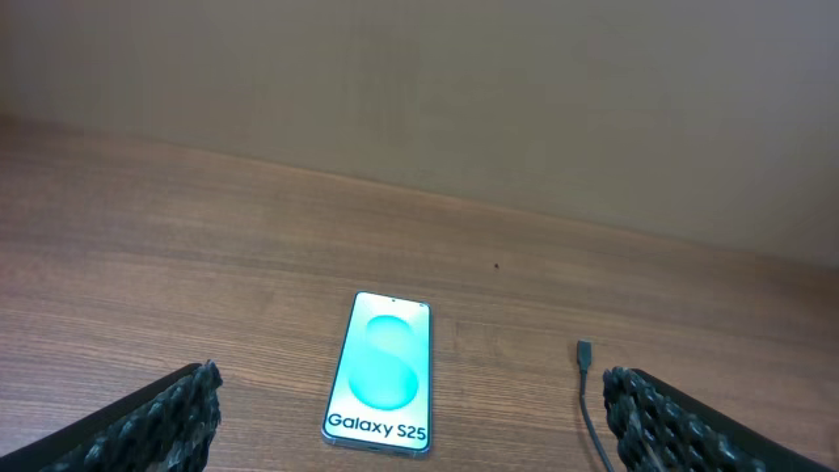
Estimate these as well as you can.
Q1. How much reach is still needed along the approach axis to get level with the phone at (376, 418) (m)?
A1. 0.125 m

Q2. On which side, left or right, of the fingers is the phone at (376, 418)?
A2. left

